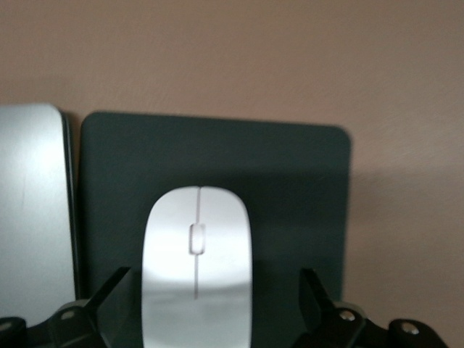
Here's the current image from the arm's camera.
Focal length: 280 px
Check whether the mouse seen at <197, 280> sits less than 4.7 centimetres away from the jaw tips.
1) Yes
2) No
1
